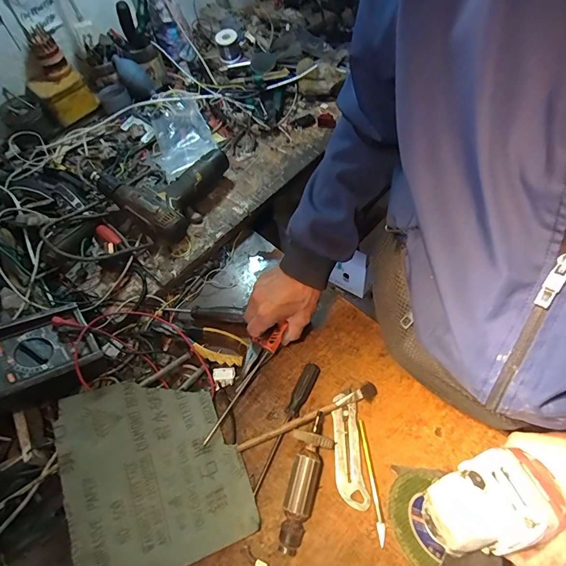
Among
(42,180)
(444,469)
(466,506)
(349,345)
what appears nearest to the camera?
(466,506)

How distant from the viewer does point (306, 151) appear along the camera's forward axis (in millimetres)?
731

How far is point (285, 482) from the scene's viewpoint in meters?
0.454

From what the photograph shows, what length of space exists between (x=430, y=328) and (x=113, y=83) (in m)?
0.849

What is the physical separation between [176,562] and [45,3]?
38.62 inches

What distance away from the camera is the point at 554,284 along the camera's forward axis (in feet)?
0.764

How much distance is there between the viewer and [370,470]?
45.3 centimetres

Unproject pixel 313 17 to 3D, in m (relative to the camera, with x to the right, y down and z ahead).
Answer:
(0.077, -0.668, 0.935)

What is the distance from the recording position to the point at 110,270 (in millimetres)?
611

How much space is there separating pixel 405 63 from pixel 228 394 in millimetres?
428

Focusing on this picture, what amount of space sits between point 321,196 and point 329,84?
47.0 centimetres

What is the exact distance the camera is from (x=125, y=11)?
2.486 ft

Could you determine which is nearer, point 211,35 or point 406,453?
point 406,453

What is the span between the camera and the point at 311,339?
1.817 feet

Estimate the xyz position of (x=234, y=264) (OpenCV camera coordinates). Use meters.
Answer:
(-0.083, -0.032, 0.642)

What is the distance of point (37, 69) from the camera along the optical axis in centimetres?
78.2

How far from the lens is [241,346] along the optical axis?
0.544m

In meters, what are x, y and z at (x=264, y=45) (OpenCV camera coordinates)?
(-0.043, -0.563, 0.880)

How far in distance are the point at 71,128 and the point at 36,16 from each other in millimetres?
206

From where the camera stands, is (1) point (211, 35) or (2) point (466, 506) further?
(1) point (211, 35)

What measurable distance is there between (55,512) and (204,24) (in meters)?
1.000

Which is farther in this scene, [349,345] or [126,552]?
[349,345]

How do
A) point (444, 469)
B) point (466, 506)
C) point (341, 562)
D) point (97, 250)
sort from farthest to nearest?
point (97, 250)
point (444, 469)
point (341, 562)
point (466, 506)
